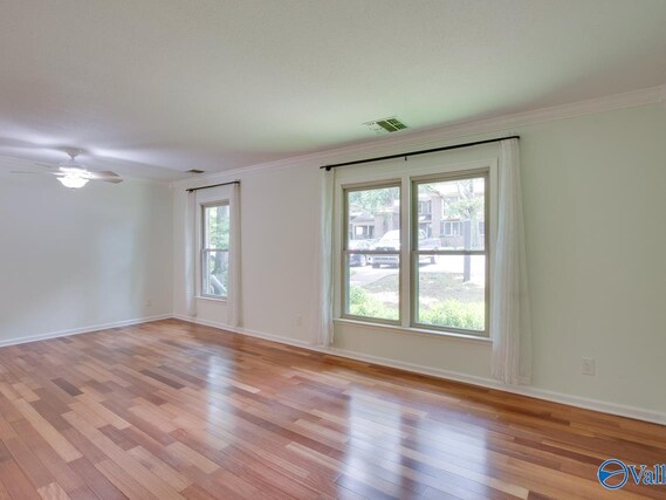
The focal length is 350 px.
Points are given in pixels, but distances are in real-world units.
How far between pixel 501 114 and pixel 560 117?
1.55ft

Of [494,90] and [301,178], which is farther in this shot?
[301,178]

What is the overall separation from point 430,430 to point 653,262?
2.16 m

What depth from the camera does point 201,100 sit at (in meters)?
2.85

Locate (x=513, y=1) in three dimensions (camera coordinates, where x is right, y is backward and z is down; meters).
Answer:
(0.88, -1.69, -1.21)

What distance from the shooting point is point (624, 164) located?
276cm

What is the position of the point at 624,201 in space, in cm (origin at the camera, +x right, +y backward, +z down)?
(234, -276, -39)

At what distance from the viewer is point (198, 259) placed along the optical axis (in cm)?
623

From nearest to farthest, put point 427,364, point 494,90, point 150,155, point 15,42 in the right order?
point 15,42, point 494,90, point 427,364, point 150,155

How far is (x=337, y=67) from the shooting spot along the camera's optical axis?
7.66 feet

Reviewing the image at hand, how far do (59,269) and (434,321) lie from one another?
5462 mm

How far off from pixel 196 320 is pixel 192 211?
6.36 feet

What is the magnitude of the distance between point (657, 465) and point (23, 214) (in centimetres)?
717

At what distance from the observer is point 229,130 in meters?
3.59

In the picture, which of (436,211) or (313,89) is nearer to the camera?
(313,89)

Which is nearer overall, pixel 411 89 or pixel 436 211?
pixel 411 89

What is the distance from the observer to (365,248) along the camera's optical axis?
4265 mm

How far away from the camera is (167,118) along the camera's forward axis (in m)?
3.27

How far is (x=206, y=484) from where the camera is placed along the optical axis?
200 centimetres

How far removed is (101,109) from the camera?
3033 mm

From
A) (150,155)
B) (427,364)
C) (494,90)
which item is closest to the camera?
(494,90)

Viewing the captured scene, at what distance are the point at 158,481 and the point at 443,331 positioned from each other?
2.76 m

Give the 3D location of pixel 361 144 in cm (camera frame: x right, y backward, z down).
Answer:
(33, -410, -125)
